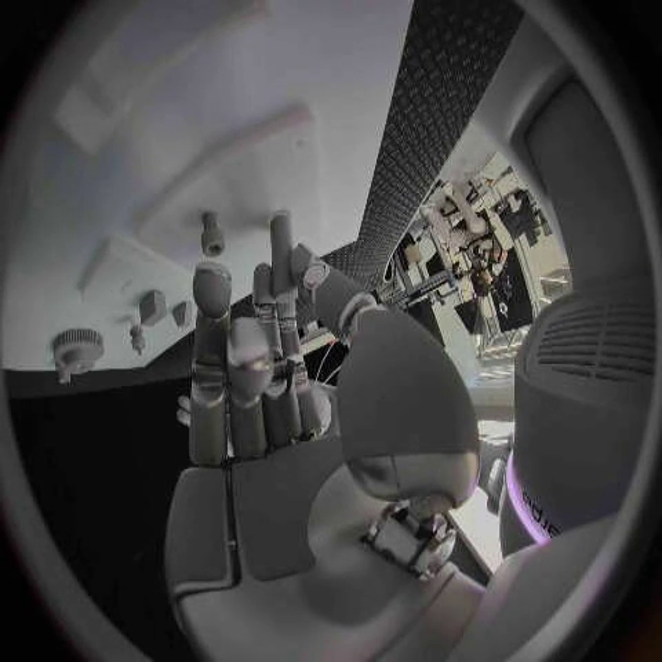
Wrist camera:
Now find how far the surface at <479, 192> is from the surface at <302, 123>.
It's about 295.7 cm.

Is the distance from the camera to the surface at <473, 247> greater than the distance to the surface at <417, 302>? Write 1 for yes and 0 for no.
1

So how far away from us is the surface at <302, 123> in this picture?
Roughly 7.0 cm.

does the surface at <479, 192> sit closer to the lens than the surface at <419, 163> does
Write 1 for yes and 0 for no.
0

